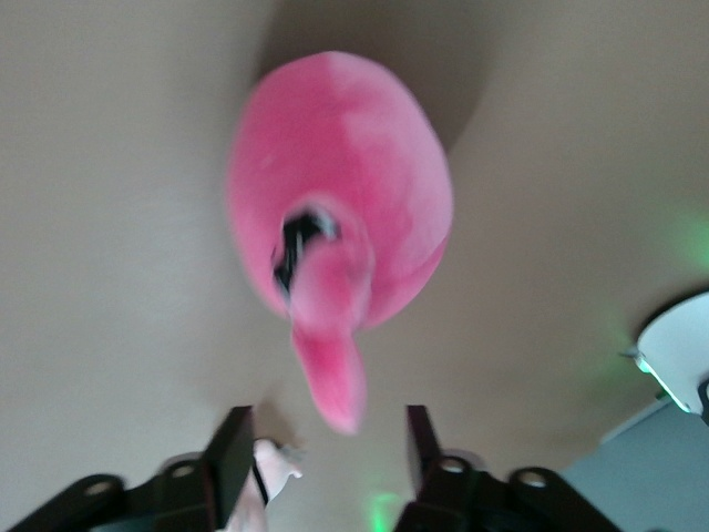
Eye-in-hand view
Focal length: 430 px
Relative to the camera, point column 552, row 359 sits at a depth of 603mm.
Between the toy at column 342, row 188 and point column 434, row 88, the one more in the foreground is the toy at column 342, row 188.
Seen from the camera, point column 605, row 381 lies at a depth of 672mm.
